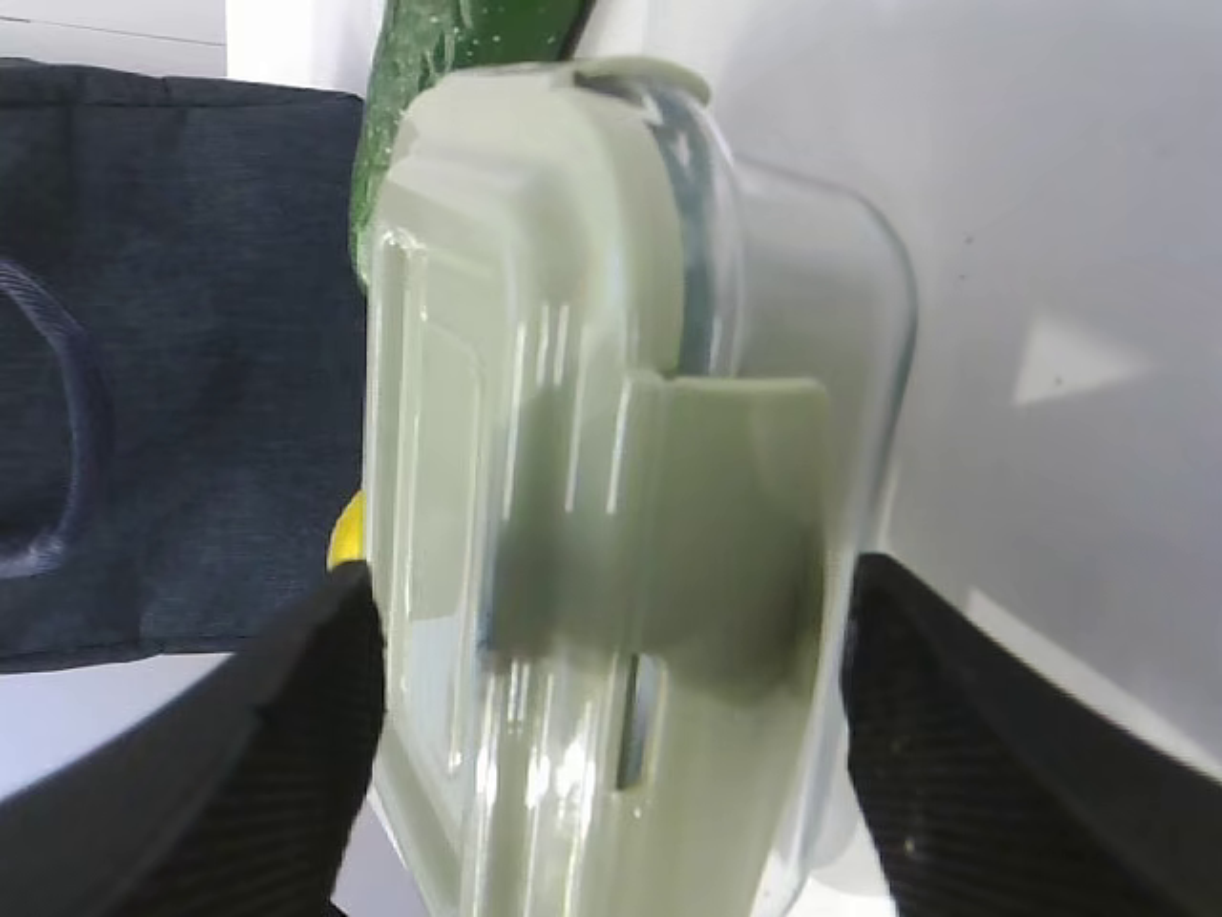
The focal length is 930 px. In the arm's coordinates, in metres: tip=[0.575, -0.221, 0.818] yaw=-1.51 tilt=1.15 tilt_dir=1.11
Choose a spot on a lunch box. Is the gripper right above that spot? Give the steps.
Lunch box: at (575, 537)
Where the gripper would land: (606, 620)
Offset right in the image ≈ 0.010 m (measured in the arm's xy plane; from this camera angle, the point appears left of the landing spot)
Offset up in the image ≈ 0.011 m
Image right, in the arm's axes = (cos(yaw), sin(yaw)) = (cos(-1.51), sin(-1.51)) = (0.061, -0.998)
Image up, in the arm's axes = (-sin(yaw), cos(yaw)) = (0.998, 0.061)
Move = offset right × image right + offset up × image up = 0.010 × (0.061, -0.998) + 0.011 × (0.998, 0.061) = (0.012, -0.009) m
Goal = tip + move = (0.575, -0.221) + (0.012, -0.009) = (0.587, -0.230) m
Length of the move = √(0.012² + (-0.009)²) = 0.015 m
Lined up (within 0.02 m)? 0.015 < 0.02, so yes
